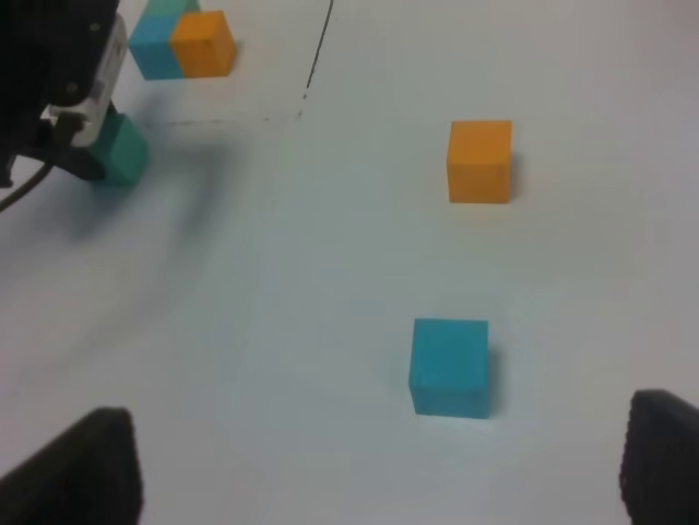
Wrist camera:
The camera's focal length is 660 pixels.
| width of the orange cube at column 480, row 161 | 41 millimeters |
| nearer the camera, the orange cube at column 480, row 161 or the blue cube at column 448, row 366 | the blue cube |
